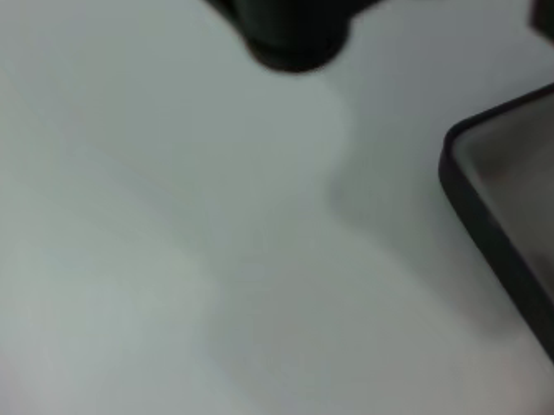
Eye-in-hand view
[request] How far is pixel (x=238, y=344) from where the picture was taken (meters)? Number only.
[reply] 0.233
[request] is pixel (x=298, y=376) nearer to camera compared to pixel (x=83, y=9)
Write 1 for yes and 0 for no.
[reply] 1
[request] What's the camera depth reading for pixel (x=477, y=391) (meters)? Number only.
[reply] 0.227
[request] How far is pixel (x=448, y=252) from me, looking through this camera (meters)? Number only.
[reply] 0.242
